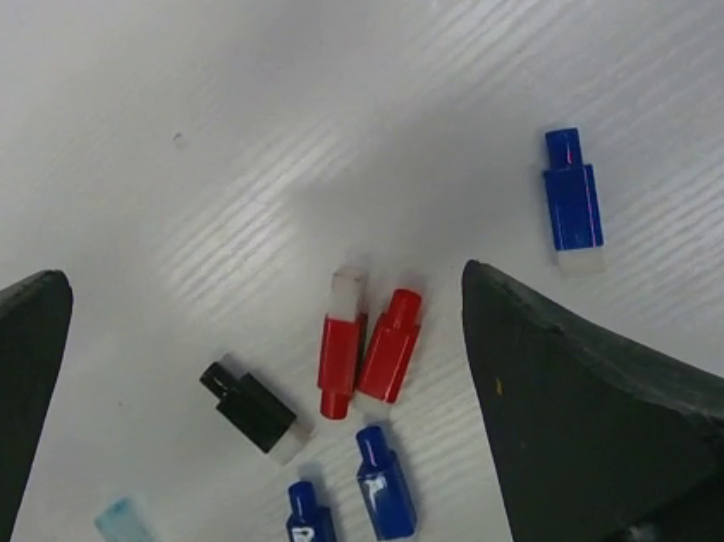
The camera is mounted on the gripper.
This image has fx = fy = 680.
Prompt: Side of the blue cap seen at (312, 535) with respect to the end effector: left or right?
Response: right

